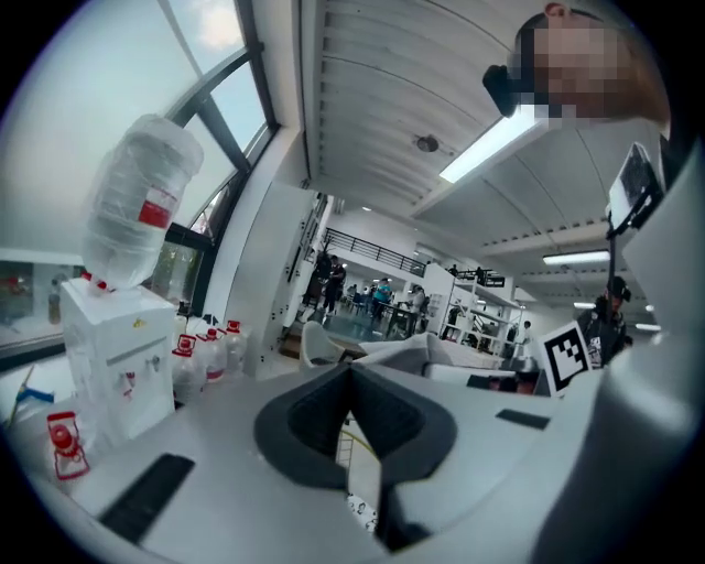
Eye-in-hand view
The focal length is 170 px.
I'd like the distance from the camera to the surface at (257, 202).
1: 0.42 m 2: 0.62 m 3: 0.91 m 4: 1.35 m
4
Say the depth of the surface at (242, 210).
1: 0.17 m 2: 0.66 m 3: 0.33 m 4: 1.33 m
4
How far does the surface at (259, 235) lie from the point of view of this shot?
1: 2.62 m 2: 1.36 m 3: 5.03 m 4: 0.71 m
2
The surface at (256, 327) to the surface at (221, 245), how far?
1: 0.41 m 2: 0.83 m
2
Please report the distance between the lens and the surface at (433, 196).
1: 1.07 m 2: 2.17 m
2
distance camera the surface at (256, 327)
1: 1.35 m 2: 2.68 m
1
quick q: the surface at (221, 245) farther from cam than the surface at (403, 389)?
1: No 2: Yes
2
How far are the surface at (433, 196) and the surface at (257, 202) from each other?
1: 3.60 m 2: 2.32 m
2
